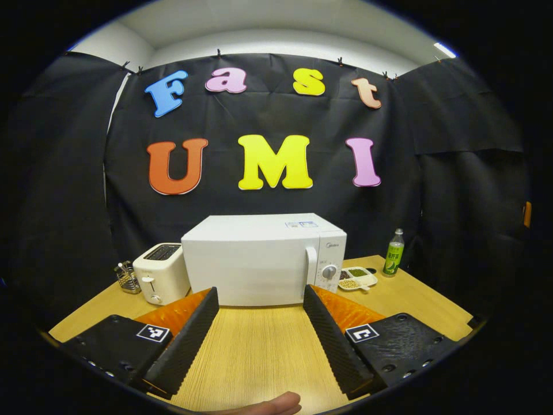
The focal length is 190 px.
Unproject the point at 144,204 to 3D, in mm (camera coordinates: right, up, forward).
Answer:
(-619, 20, 711)

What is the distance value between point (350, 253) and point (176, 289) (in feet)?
2.54

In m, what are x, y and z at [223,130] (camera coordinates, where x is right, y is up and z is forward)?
(-0.235, 0.401, 0.751)

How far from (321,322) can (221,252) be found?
1.070ft

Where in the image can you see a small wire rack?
(127, 278)

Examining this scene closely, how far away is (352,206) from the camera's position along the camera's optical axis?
824 millimetres

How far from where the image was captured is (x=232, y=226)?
488 millimetres

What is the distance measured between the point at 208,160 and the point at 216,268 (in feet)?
1.85

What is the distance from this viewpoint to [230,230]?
450mm

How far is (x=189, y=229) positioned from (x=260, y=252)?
51.4 centimetres

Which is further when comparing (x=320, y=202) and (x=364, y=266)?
(x=320, y=202)

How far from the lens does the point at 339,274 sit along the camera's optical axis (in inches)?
16.50

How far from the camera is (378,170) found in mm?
826

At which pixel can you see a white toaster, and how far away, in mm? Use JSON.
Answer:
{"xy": [161, 280], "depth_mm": 351}

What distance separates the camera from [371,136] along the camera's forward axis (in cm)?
80.9

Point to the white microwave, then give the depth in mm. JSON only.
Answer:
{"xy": [254, 268], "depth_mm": 395}

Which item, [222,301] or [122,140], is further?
[122,140]

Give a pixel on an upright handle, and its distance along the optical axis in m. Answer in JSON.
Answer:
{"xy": [310, 268], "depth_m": 0.377}

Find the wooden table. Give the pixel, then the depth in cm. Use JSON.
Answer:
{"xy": [254, 346], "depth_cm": 27.6}

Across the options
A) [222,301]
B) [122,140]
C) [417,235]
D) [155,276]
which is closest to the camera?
[155,276]

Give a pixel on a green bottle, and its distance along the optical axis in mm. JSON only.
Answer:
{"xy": [394, 253], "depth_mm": 520}

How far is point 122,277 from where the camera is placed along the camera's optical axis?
0.39 metres

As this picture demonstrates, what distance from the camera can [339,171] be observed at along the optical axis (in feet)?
2.66
